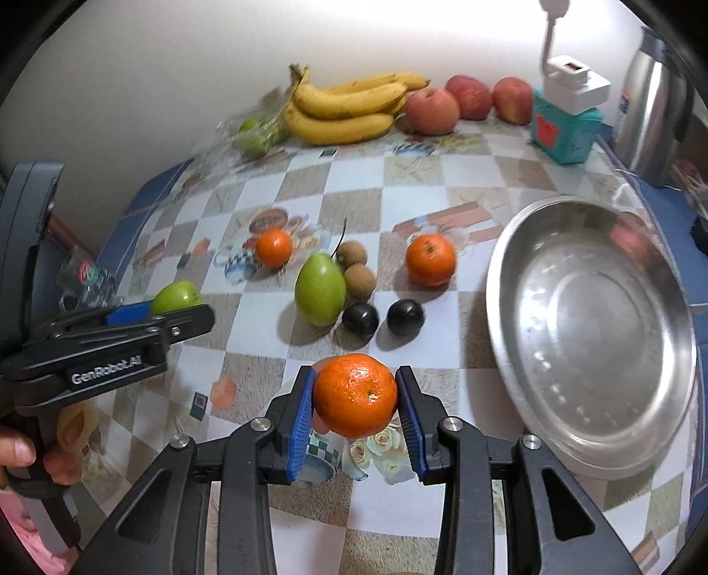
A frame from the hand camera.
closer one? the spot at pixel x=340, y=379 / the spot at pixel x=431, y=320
The spot at pixel x=340, y=379.
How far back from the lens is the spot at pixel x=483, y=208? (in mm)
~228mm.
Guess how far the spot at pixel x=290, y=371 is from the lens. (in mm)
~206mm.
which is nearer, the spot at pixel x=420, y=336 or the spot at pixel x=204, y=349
The spot at pixel x=420, y=336.
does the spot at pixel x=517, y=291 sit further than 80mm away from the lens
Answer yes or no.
Yes.
